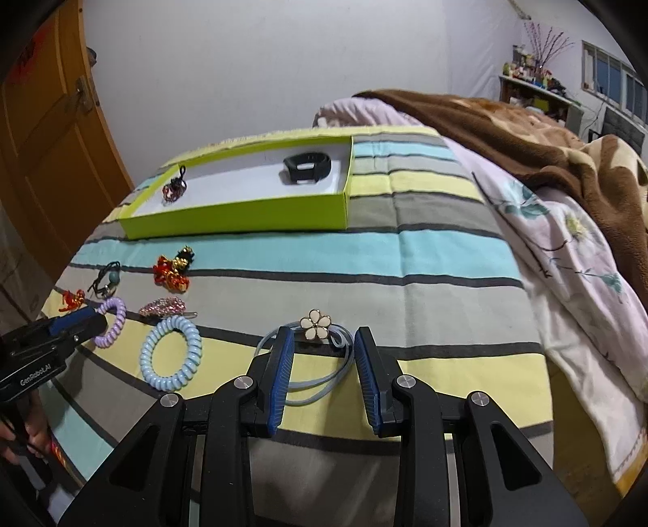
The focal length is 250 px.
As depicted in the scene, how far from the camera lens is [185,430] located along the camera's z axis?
0.060m

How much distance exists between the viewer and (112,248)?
0.246 metres

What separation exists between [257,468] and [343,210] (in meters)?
0.179

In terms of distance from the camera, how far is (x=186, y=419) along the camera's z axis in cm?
6.1

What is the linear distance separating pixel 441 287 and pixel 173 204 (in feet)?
1.069

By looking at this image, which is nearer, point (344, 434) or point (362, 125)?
point (344, 434)

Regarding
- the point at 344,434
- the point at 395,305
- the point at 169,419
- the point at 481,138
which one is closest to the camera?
the point at 169,419

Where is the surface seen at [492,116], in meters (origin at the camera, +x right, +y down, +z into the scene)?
(0.493, -0.450, 0.489)

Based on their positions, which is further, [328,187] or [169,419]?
[328,187]

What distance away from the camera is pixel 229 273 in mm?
185

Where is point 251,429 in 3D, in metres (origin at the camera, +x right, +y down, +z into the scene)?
(-0.022, 0.049, 0.065)

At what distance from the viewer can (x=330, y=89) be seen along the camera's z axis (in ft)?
3.650

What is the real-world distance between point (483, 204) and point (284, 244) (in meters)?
0.196

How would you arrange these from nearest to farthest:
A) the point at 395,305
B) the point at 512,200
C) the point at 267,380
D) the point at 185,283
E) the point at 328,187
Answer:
the point at 267,380 < the point at 395,305 < the point at 185,283 < the point at 328,187 < the point at 512,200

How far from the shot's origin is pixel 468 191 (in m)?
0.218

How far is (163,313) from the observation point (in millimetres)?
156

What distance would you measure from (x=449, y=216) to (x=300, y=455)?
205 mm

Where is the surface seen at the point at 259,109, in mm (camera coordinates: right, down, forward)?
(-329, -858, 1088)

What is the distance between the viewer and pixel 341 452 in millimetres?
95

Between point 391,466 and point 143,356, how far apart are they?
16.5 cm

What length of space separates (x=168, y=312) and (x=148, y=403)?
6.9 cm

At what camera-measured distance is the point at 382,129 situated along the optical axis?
37.2 cm

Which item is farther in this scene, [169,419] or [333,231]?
[333,231]
